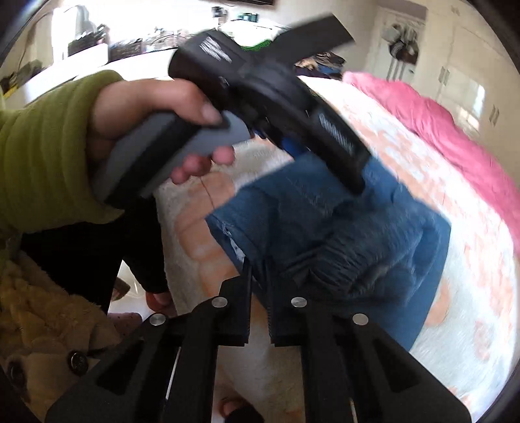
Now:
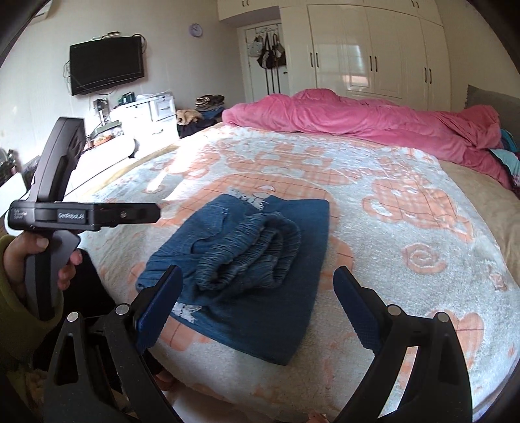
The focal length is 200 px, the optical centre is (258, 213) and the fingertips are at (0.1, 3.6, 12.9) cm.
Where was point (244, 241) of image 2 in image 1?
[409, 239]
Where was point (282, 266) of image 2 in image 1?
[417, 284]
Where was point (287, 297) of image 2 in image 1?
[401, 322]
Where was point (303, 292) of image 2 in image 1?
[414, 322]
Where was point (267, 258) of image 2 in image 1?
[411, 269]
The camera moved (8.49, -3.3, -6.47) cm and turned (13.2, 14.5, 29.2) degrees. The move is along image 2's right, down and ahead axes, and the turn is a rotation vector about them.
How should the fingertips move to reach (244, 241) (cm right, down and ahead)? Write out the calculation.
Match in image 1: (409, 239)
Lens distortion: too large to triangulate
Estimated depth ≈ 19.5 cm
Right of the camera = (x - centre x) * depth / focal length = (244 - 258) * 19.5 / 200 = -1.4 cm
Down from the camera = (y - centre y) * depth / focal length = (241 - 213) * 19.5 / 200 = 2.7 cm
From the fingertips = (right, down, depth) - fingertips = (-1.4, 2.7, 19.5) - (0.1, 3.6, 12.9) = (-1.5, -0.9, 6.6) cm
Is that point where the fingertips would close? no
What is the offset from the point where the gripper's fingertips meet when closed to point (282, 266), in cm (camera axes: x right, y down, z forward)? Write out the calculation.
Match in image 1: (417, 284)
Lens distortion: too large to triangulate
Estimated depth ≈ 20.8 cm
Right of the camera = (x - centre x) * depth / focal length = (282 - 258) * 20.8 / 200 = 2.5 cm
Down from the camera = (y - centre y) * depth / focal length = (266 - 213) * 20.8 / 200 = 5.5 cm
From the fingertips = (right, down, depth) - fingertips = (2.5, 5.5, 20.8) - (0.1, 3.6, 12.9) = (2.4, 1.9, 7.9) cm
Is that point where the fingertips would close? no
